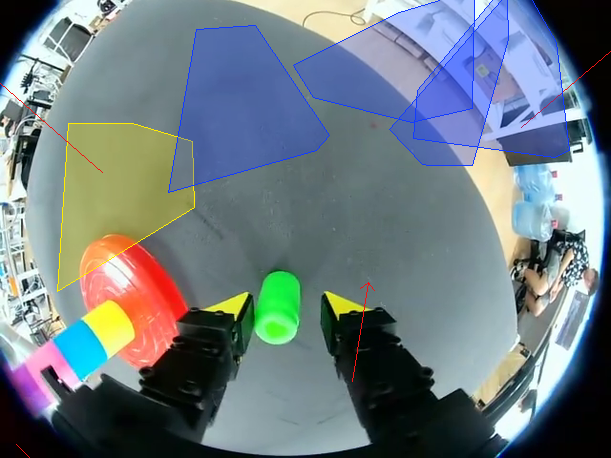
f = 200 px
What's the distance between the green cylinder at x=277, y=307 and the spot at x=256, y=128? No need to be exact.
12 cm

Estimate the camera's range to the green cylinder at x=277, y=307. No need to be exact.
10 cm

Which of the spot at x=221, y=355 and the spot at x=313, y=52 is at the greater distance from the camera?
the spot at x=313, y=52

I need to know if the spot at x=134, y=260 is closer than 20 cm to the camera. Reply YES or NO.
YES

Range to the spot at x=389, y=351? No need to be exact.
6 cm

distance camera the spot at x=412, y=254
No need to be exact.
14 cm

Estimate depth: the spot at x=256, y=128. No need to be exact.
13 cm

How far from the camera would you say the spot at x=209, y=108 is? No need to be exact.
13 cm

